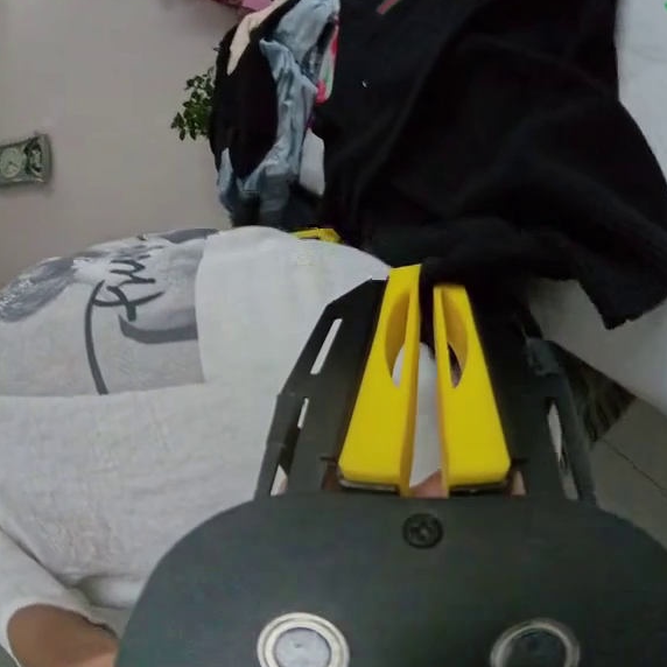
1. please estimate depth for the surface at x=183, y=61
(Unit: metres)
1.66 m
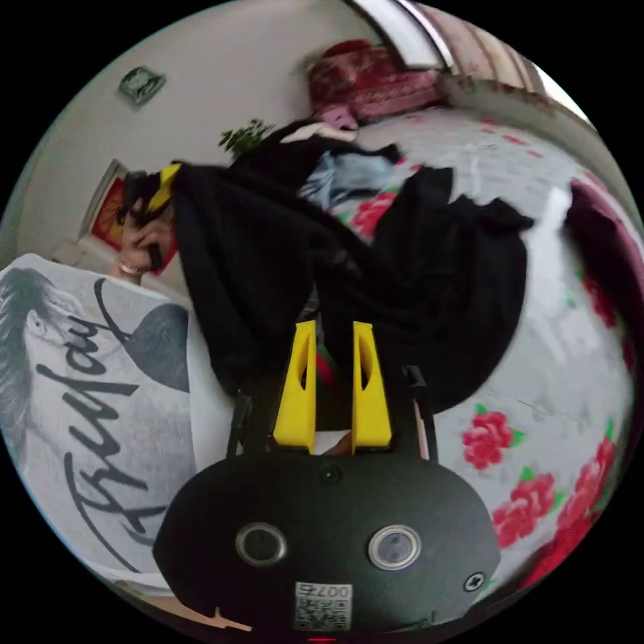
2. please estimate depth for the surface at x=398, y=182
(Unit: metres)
0.50 m
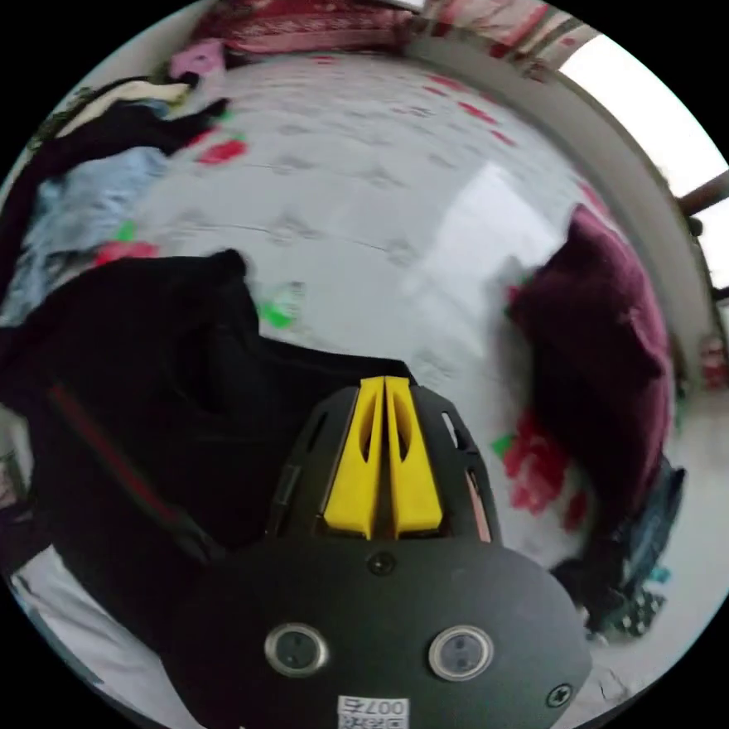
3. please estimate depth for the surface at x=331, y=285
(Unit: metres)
0.23 m
